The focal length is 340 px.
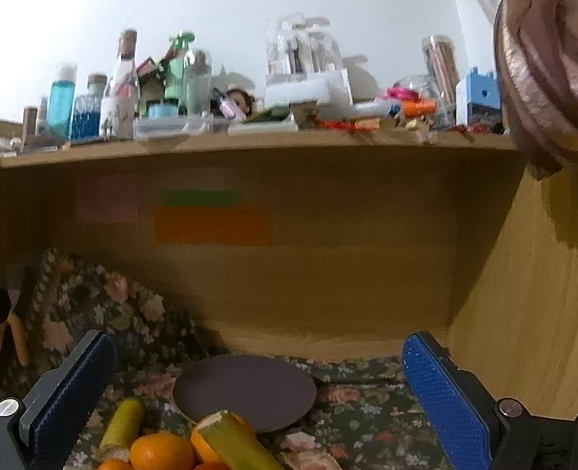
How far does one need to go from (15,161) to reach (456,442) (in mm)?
515

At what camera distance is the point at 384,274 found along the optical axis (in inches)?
21.21

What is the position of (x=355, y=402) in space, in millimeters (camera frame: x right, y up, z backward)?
(95, -228, -422)

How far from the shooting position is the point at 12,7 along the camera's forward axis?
531 mm

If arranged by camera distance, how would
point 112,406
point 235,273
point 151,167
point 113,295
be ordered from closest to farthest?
point 112,406, point 113,295, point 151,167, point 235,273

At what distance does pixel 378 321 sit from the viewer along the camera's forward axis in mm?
548

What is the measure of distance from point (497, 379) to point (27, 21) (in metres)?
1.177

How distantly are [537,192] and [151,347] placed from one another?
0.562m

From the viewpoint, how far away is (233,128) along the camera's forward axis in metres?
0.334

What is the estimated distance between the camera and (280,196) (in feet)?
1.766

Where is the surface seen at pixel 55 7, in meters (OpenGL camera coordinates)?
(-0.540, 0.553, -0.530)

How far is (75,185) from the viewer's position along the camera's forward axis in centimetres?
55.8

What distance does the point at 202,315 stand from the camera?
569 mm

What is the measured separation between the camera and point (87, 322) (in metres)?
0.445

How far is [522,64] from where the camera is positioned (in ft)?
0.509

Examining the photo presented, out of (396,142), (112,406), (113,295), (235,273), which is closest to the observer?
(396,142)

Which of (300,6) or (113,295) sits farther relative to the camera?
(300,6)

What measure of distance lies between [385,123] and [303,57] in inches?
9.18

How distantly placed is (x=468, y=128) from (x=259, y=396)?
41.8 cm

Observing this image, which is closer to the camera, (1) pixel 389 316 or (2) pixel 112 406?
(2) pixel 112 406

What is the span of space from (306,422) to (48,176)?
0.648 meters

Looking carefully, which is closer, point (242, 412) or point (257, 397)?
point (242, 412)

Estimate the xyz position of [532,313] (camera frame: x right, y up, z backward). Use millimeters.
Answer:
(264, -82, -290)
